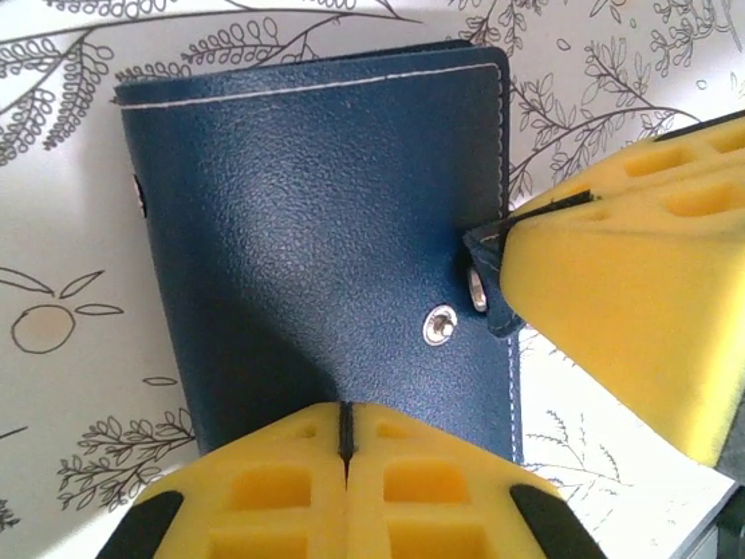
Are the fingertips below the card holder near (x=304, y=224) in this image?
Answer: Yes.
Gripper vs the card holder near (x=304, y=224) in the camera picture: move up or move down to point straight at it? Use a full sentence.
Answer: In this camera frame, the fingers aim at the card holder near (x=304, y=224) once they move up.
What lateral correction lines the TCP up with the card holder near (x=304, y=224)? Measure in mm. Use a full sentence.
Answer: The lateral move that lines the hand up with the card holder near (x=304, y=224) is 7 mm left.
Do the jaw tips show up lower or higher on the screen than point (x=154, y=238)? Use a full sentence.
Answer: The jaw tips are lower in the frame.
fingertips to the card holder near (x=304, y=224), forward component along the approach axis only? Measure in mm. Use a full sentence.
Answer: In the gripper's forward direction, the gap from the tips to the card holder near (x=304, y=224) measures 6 mm.
